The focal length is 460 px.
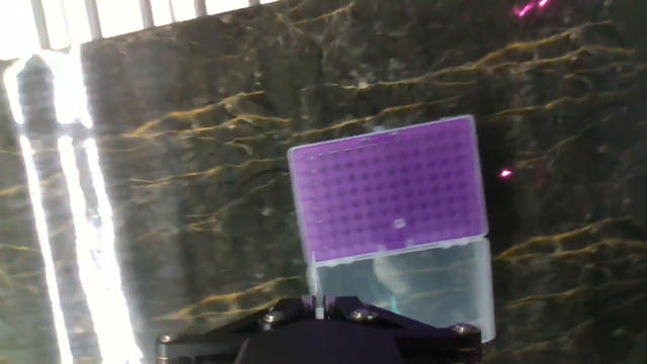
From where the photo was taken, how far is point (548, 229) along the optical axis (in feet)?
1.163

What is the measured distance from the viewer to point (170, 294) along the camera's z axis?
0.364m

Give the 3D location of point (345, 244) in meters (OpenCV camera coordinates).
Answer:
(0.013, 0.046, 0.312)

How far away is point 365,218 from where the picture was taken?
309 mm

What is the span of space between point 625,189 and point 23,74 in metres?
0.462

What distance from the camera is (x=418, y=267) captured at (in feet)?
1.174

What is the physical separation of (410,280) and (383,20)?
0.199 metres

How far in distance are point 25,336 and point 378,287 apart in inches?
11.32

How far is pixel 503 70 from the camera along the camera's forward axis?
13.34 inches

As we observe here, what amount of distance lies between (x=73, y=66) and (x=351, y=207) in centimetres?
23.2

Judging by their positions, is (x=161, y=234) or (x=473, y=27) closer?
(x=473, y=27)

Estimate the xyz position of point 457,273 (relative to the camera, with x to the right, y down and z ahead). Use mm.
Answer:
(102, 75, 358)

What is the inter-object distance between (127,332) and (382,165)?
0.246 meters

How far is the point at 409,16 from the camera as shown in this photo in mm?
334

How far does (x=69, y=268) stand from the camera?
36.2 centimetres

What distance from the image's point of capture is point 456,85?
34.0 cm

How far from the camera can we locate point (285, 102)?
1.127 feet

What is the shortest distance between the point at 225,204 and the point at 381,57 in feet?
0.534

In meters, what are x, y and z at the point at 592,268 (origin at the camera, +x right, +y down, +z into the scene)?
(0.208, 0.071, 0.358)

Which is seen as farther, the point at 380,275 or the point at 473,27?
the point at 380,275
